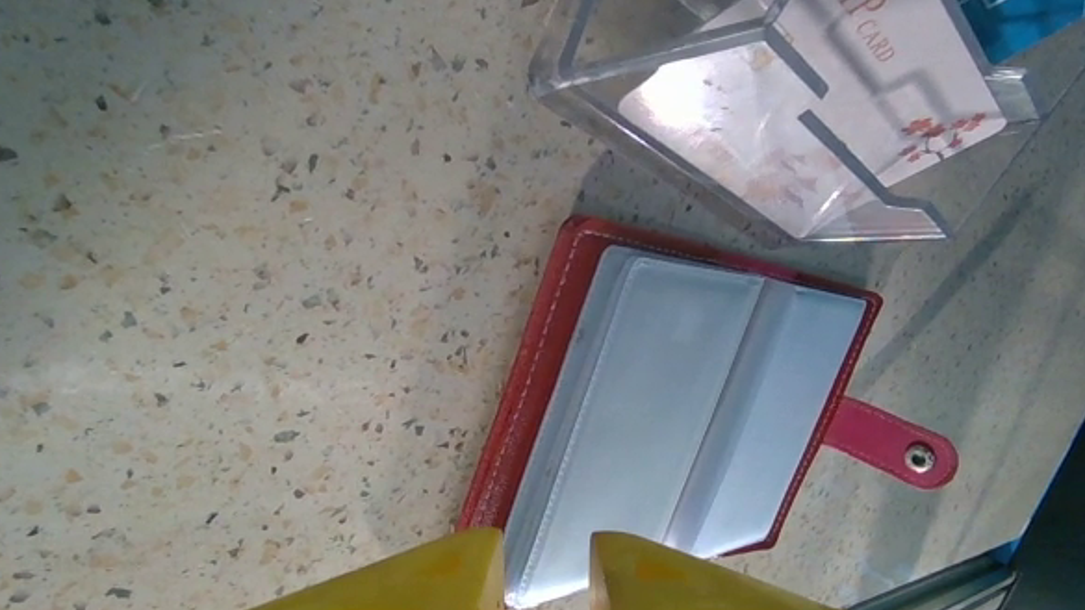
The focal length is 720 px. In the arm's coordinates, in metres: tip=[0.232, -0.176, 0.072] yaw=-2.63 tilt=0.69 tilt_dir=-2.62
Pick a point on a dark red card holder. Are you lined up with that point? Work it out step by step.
Dark red card holder: pixel (883, 442)
Spot straight below the gripper: (340, 369)
Gap right in the image ≈ 0.192 m
Gap up in the image ≈ -0.097 m
Image right, in the arm's axes = (cos(yaw), sin(yaw)) = (cos(-2.63), sin(-2.63)) = (-0.872, -0.490)
Image up, in the arm's axes = (-sin(yaw), cos(yaw)) = (0.490, -0.872)
Move = gap right · image right + gap up · image up = 0.192 · (-0.872, -0.490) + (-0.097) · (0.490, -0.872) = (-0.215, -0.009) m
New position = tip + move = (0.232, -0.176) + (-0.215, -0.009) = (0.017, -0.185) m
Length of the move = √((-0.215)² + (-0.009)²) = 0.215 m
Lined up (within 0.02 m)? 0.215 ≥ 0.02, so no
